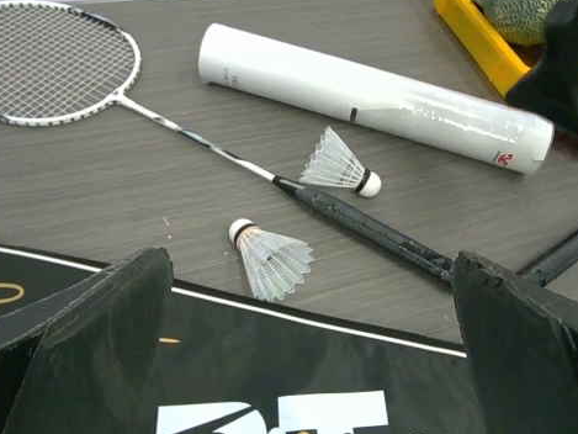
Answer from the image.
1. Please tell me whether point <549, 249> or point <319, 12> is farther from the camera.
Point <319, 12>
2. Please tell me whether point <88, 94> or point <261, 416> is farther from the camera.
Point <88, 94>
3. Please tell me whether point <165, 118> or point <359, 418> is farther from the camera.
Point <165, 118>
